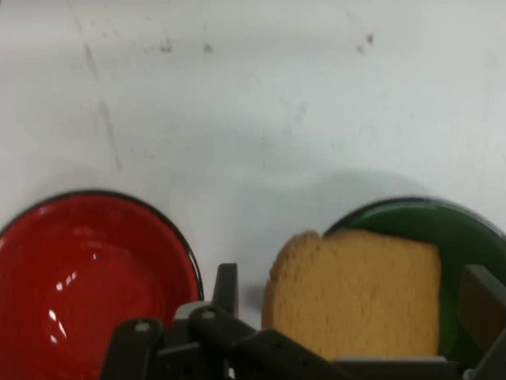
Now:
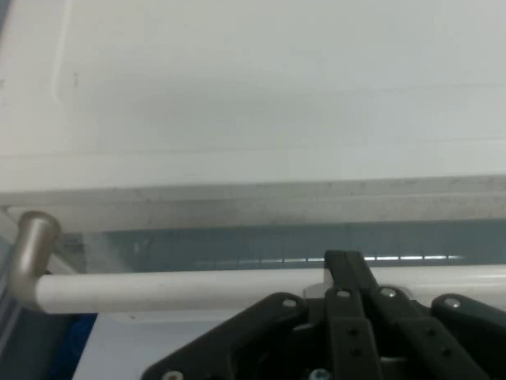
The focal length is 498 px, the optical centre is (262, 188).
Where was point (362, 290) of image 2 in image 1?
on the gripper
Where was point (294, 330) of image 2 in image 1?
moved
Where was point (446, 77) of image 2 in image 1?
out of view
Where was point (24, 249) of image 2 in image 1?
out of view
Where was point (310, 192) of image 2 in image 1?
out of view
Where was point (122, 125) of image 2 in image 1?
out of view
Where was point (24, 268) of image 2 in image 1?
out of view
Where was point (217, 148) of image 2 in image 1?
out of view
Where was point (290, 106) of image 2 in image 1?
out of view
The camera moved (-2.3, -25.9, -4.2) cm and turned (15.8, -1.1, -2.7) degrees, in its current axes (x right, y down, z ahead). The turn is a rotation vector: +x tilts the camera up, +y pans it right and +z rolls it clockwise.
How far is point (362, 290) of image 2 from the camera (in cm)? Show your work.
Same point in image 1: it moves with the camera, so can't triangulate
Estimated depth: about 14.1 cm
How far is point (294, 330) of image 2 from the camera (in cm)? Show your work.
Same point in image 1: it moved, so can't triangulate
Estimated depth: about 12.9 cm
